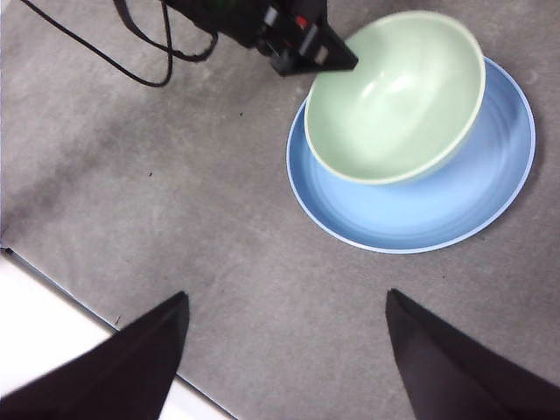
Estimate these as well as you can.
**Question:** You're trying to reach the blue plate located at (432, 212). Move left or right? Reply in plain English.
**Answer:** Relative to the end effector, the blue plate falls on the right.

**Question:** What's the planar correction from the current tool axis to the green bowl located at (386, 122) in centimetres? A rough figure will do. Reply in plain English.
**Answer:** Aiming the tool tip at the green bowl without moving forward requires 9cm to the right and 2cm up.

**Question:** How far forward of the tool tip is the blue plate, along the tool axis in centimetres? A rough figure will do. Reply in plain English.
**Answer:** Along the tool axis, the blue plate sits beyond the tool tip by 20cm.

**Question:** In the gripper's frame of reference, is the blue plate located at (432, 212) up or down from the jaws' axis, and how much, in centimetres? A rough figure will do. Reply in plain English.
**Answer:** The up/down offset of the blue plate located at (432, 212) from the tool axis, in the gripper's frame, is 5cm down.

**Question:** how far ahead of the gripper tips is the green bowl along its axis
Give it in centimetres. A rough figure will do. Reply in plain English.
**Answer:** In the gripper's forward direction, the gap from the tips to the green bowl measures 25cm.

